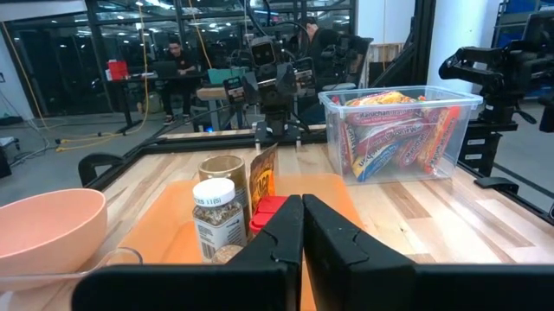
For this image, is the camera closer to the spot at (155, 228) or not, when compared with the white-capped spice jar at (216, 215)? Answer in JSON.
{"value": false}
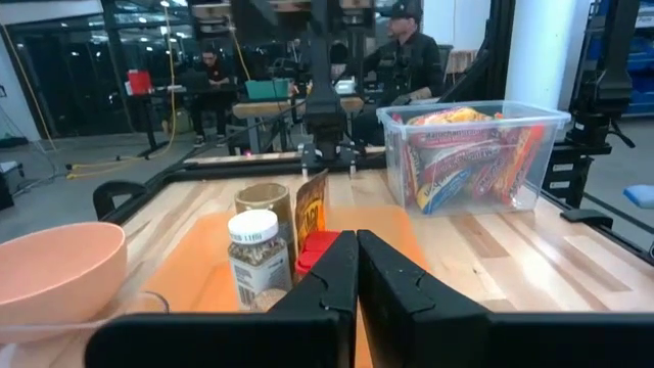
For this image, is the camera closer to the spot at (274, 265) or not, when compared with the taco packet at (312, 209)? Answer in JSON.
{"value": true}
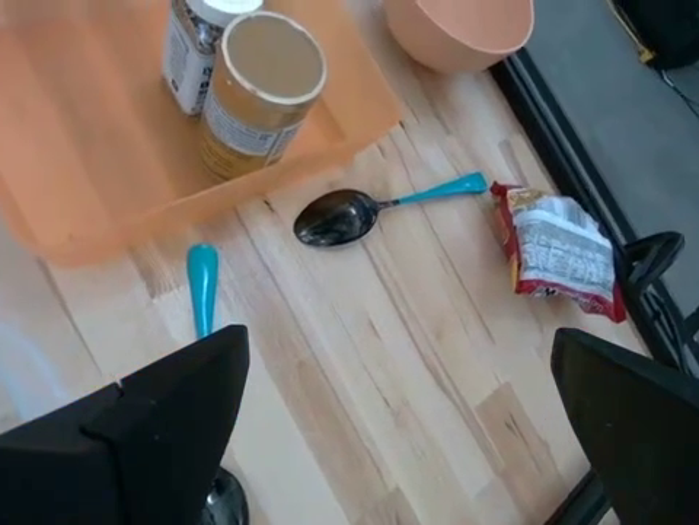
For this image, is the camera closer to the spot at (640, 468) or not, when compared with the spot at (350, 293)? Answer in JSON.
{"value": true}
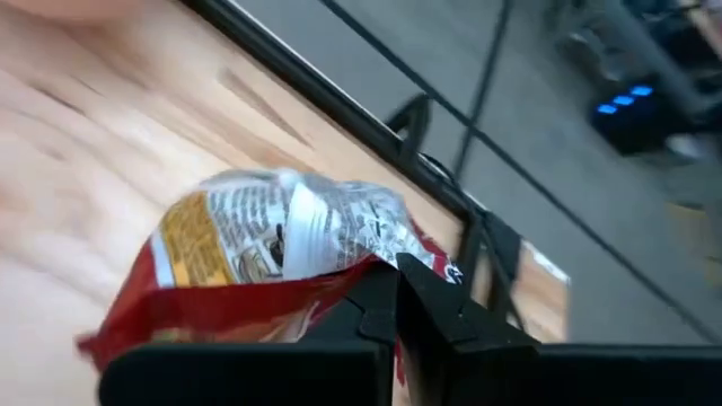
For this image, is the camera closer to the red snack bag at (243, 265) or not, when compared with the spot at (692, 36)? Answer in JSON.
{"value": true}
